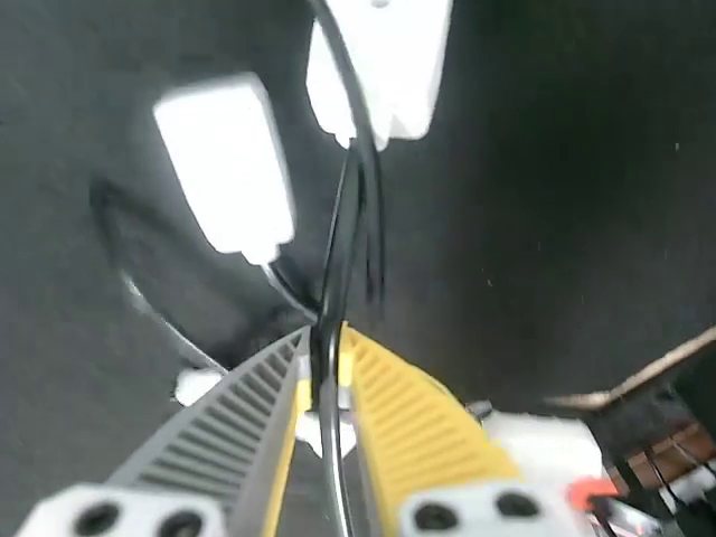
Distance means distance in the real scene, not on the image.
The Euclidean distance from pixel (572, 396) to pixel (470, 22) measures 18.0 cm.
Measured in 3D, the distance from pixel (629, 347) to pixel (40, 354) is 25.4 cm.
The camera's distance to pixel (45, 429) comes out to 23.5 cm.
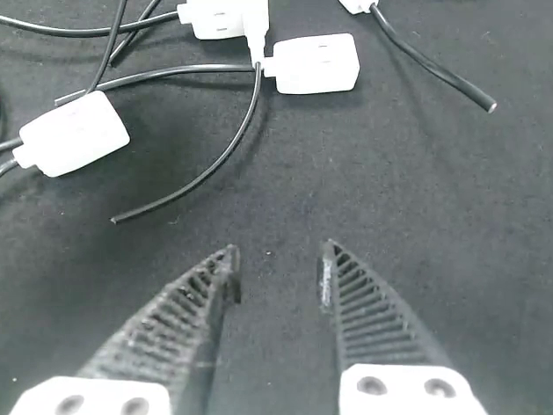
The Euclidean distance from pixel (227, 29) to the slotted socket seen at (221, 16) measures 0.9 cm.
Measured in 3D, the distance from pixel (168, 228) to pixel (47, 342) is 7.8 cm.
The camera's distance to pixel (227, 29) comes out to 24.3 cm.
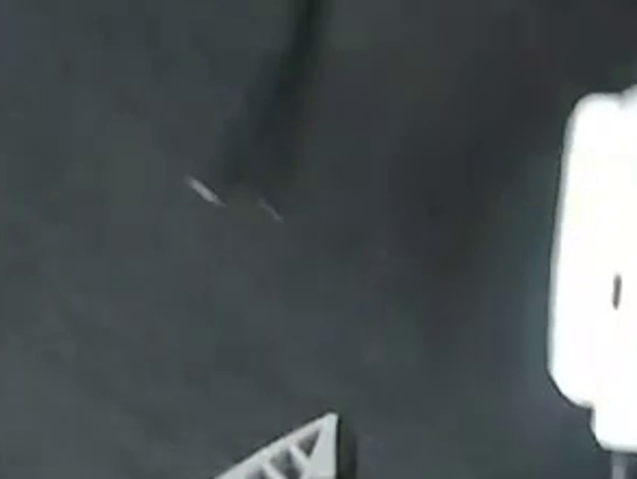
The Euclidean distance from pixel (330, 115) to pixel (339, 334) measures 3.9 cm.
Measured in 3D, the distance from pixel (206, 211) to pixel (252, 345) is 2.5 cm.
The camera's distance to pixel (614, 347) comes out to 15.2 cm.
